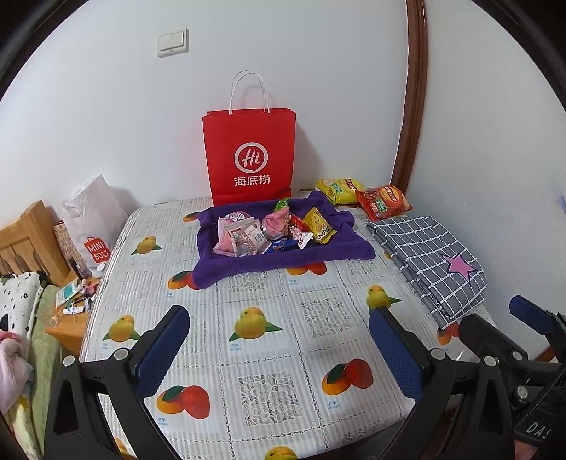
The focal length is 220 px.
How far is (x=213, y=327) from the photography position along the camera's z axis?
33.0 centimetres

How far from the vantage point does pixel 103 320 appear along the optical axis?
0.302 metres

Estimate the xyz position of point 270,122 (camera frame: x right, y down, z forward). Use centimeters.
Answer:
(-1.9, -29.2, 45.7)

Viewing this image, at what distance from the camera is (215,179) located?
1.742 feet

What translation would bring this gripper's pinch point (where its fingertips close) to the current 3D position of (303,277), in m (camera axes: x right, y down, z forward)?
(0.048, 0.028, 0.289)

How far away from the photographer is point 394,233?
0.496 meters

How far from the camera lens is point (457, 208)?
52.5cm

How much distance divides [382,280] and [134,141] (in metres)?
0.762

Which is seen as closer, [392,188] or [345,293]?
[345,293]

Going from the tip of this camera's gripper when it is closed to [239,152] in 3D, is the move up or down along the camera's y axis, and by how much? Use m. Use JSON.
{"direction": "up", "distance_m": 0.264}

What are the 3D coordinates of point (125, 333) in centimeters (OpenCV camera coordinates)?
(-27.4, 15.7, 29.2)

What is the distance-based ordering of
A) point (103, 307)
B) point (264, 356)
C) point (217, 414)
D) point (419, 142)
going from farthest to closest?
point (419, 142) → point (103, 307) → point (264, 356) → point (217, 414)

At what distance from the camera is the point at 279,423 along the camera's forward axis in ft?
0.707

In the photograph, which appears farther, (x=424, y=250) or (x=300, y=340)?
(x=424, y=250)

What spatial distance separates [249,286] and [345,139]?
1.881 ft

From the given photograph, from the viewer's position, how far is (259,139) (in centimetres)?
48.0

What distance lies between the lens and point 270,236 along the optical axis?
45.8 centimetres

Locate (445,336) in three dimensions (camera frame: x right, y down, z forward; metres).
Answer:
(0.325, 0.177, 0.301)

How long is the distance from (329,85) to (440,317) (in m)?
0.679

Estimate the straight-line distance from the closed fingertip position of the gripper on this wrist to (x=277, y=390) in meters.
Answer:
0.208

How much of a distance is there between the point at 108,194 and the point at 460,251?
3.404 ft

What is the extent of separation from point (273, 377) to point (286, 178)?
1.569 ft

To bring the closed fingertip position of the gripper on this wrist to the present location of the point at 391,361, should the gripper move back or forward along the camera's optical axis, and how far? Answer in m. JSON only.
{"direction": "back", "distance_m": 0.052}

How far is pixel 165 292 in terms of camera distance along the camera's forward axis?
0.376m

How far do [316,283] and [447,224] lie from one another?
1.831ft

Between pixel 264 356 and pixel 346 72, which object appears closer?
pixel 264 356

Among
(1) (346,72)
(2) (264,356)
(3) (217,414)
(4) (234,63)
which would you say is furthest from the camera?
(1) (346,72)
